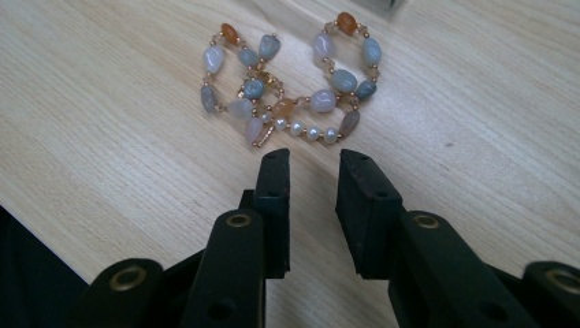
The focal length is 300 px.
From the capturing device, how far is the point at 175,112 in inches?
5.12

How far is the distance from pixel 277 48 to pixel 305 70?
1.6 cm

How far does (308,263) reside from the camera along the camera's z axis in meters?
0.11

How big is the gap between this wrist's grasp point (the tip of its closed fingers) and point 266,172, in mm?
32

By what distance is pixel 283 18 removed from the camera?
0.13 m

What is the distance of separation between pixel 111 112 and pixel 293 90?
3.25 inches

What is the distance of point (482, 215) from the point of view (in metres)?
0.11

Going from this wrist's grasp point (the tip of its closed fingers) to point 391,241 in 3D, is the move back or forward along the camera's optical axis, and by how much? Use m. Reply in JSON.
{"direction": "back", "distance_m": 0.039}

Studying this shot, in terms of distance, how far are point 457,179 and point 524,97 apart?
0.04 m

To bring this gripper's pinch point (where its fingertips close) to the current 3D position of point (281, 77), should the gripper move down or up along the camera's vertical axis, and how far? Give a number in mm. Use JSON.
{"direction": "up", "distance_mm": 44}

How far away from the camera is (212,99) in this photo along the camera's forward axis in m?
0.12

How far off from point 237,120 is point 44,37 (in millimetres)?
108

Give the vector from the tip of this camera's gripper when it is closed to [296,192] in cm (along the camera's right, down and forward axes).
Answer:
(-0.6, 0.5, 0.6)

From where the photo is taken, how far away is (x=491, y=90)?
4.63 inches

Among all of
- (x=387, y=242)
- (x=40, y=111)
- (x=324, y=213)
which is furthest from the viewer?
(x=40, y=111)

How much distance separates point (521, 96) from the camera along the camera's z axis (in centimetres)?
11.6

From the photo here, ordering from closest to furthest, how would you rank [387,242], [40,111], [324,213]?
[387,242] → [324,213] → [40,111]

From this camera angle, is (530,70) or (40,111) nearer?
(530,70)

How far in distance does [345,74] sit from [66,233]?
0.14 m

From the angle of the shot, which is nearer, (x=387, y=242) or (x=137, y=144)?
(x=387, y=242)

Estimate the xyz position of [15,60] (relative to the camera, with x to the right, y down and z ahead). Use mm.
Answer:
(-133, -50, 144)

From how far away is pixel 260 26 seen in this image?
132 millimetres

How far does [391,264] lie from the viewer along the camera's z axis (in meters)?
0.07

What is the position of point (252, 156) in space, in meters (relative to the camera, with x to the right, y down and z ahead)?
(-0.015, -0.003, 0.123)

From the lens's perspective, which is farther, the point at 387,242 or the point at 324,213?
the point at 324,213

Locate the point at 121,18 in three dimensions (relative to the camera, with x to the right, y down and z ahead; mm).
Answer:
(-80, -69, 141)
